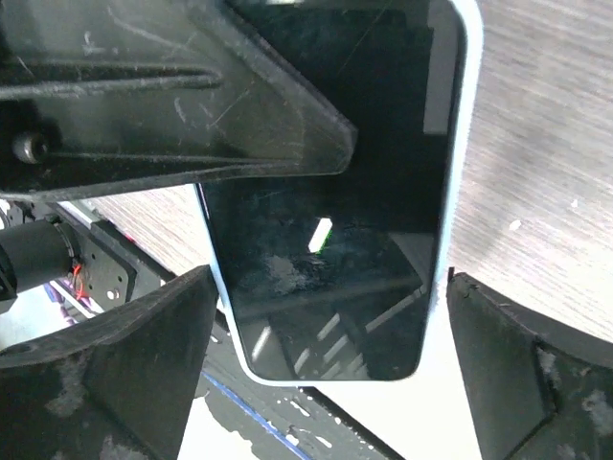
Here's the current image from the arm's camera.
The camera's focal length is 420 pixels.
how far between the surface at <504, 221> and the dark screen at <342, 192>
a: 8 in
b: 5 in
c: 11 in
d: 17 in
b
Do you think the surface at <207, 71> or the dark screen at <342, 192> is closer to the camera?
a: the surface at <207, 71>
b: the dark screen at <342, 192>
a
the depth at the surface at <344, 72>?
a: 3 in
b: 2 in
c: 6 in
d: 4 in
d
